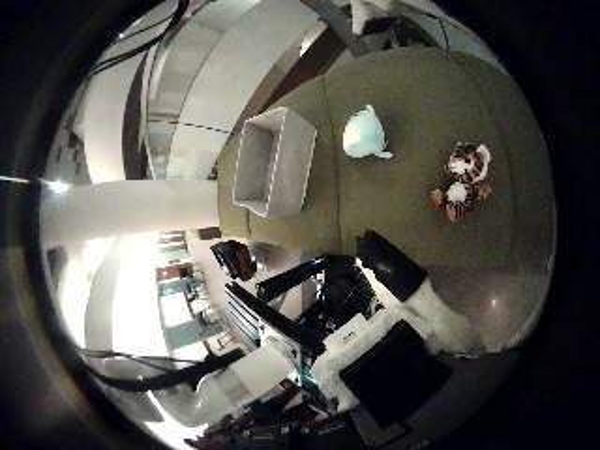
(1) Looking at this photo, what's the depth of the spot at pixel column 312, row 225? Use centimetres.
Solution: approx. 51.7 cm
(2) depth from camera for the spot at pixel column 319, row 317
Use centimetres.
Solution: approx. 59.1 cm
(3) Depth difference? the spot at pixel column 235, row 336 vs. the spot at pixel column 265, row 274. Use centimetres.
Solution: approx. 147.2 cm
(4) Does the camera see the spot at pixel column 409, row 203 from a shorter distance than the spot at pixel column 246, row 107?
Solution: yes
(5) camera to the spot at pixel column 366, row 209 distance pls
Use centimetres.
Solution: approx. 38.4 cm
